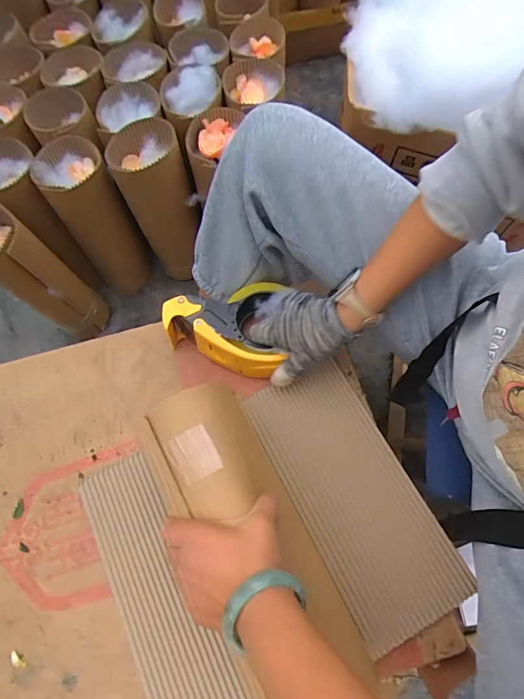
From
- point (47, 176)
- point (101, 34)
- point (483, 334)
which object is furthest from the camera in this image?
point (101, 34)

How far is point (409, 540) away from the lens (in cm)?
43.2

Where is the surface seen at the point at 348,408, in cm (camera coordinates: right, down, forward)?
(10.6, 7.2, 48.3)

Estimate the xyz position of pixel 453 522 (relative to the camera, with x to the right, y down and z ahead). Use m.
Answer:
(0.216, 0.195, 0.447)

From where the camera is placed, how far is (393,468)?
46.4cm

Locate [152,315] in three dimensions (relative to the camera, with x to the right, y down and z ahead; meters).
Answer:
(-0.226, -0.071, 0.819)

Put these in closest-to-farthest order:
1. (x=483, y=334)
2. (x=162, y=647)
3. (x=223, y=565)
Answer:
(x=223, y=565) < (x=483, y=334) < (x=162, y=647)

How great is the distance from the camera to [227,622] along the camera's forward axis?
253mm

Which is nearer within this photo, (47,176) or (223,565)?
(223,565)

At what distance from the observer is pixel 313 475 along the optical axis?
46.3 centimetres

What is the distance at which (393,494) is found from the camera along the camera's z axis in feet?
1.480

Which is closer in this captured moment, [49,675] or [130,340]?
[49,675]

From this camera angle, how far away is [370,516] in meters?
0.444

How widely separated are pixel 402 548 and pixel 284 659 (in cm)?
25.5

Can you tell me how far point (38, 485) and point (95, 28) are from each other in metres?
0.651

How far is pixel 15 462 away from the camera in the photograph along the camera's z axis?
45.6 centimetres

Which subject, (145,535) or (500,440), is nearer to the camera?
(500,440)

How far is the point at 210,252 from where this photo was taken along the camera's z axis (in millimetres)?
509

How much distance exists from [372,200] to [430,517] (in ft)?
1.143

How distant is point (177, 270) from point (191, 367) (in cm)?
32.4

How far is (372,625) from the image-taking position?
39.7 centimetres

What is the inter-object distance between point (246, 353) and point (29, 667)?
37.7 cm

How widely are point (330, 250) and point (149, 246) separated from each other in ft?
1.335
